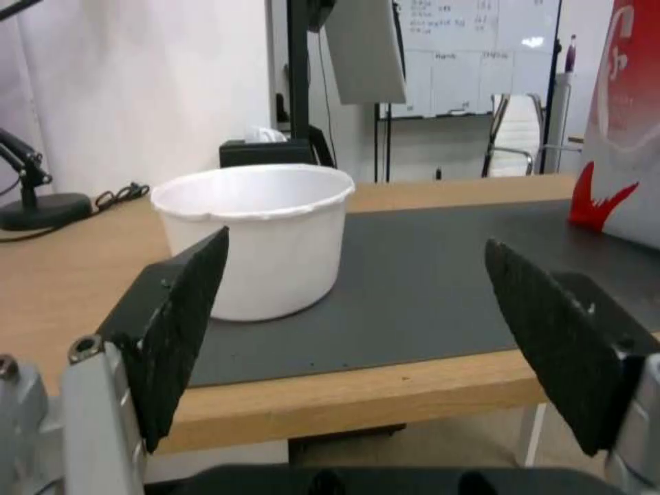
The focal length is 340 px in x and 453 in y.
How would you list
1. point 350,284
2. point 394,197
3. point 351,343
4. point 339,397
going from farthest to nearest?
1. point 394,197
2. point 350,284
3. point 351,343
4. point 339,397

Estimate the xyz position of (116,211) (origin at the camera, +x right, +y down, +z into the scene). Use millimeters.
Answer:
(-453, -58, 708)

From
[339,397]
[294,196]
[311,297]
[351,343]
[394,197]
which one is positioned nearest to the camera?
[339,397]

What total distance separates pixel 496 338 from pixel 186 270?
0.295 meters

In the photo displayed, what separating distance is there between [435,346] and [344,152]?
9.231ft

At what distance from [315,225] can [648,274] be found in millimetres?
423

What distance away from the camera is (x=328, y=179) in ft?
1.472

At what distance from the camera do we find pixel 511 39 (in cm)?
280.2

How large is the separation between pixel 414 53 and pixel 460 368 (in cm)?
282.5

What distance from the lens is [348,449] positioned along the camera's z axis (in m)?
1.213

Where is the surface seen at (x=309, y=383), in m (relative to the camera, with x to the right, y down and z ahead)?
(-0.016, 0.081, 0.266)

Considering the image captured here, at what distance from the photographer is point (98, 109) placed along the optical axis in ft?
2.572

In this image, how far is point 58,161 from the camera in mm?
796

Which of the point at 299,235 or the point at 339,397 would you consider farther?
the point at 299,235

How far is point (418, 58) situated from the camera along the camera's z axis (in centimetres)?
274.4

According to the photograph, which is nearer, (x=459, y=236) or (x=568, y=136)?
(x=459, y=236)

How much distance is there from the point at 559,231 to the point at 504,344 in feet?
1.130

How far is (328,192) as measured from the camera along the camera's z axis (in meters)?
0.446

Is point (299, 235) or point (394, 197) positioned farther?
point (394, 197)

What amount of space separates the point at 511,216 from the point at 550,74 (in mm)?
3014

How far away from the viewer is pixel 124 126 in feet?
2.622

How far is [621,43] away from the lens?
1.448 feet

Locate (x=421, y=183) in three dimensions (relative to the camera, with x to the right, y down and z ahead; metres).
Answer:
(0.244, -0.126, 0.876)
